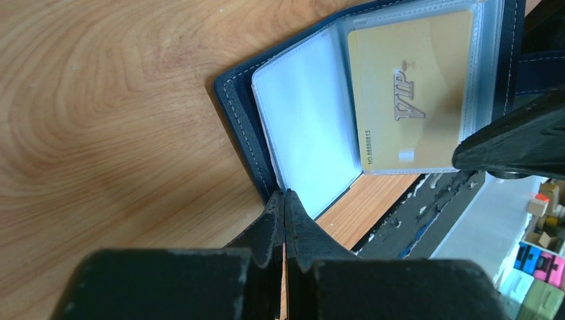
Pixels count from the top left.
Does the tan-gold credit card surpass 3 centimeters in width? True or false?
True.
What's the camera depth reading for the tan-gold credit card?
~14.1 centimeters.
